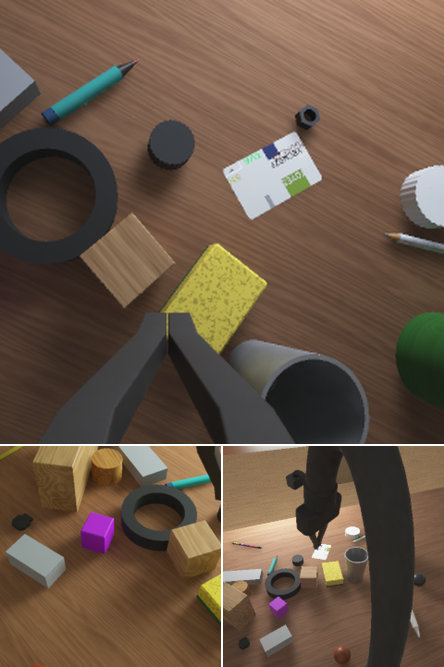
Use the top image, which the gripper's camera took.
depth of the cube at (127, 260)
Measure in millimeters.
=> It's roughly 270 millimeters from the lens.
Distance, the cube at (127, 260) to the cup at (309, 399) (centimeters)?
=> Close to 17.4 centimeters.
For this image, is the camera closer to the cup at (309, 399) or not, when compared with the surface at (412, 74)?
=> yes
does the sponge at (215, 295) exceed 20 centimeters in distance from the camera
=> yes
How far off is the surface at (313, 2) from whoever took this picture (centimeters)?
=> Roughly 40.1 centimeters.
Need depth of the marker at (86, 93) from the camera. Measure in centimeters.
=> I'd estimate 31.2 centimeters.
